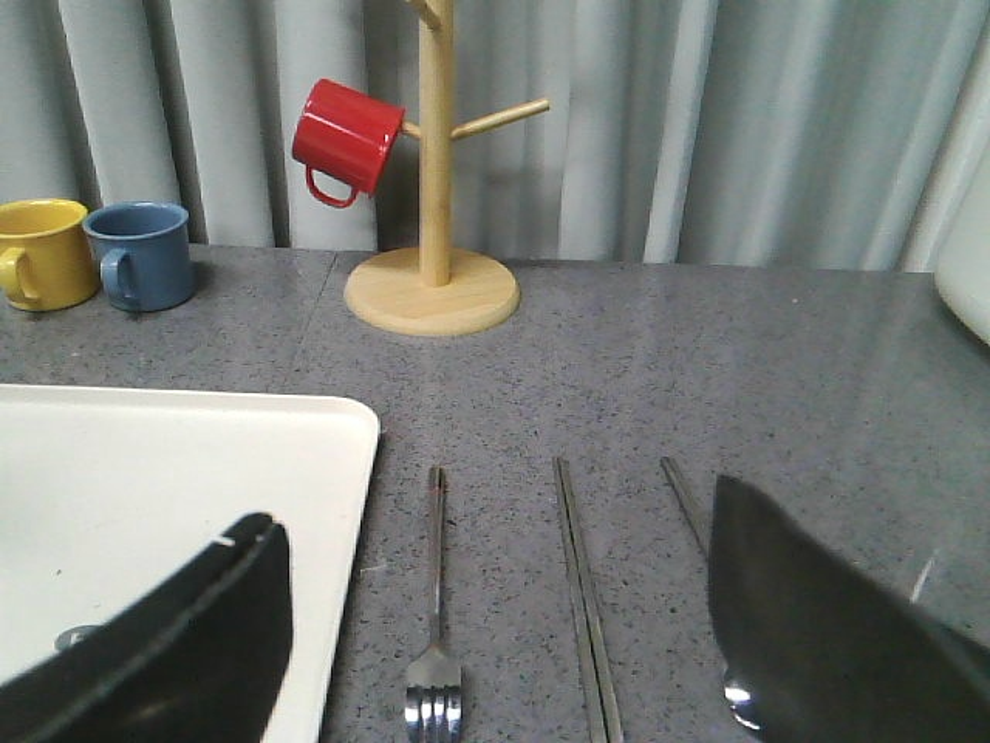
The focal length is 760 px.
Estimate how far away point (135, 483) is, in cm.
44.0
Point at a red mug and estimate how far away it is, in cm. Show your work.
Location: (345, 130)
Edge pixels: (295, 129), (384, 164)
Apparent span = sqrt((384 - 295)^2 + (164 - 129)^2) = 96 px
Real span ≈ 6.9 cm
Depth = focal length * real span / apparent span = 760 * 6.9 / 96 = 54.6 cm
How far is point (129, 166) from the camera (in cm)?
69.9
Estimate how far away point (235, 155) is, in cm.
69.8
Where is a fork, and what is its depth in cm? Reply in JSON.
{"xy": [430, 674], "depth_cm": 34.6}
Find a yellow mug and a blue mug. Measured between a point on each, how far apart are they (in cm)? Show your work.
Yellow mug: at (47, 262), depth ≈ 58.8 cm
Blue mug: at (139, 239), depth ≈ 58.1 cm
Gap in the image plane ≈ 7.6 cm
Depth gap = 58.8 - 58.1 = 0.7 cm
Total distance = sqrt(gap in the image plane^2 + depth gap^2) = sqrt(7.6^2 + 0.7^2) = 7.6 cm
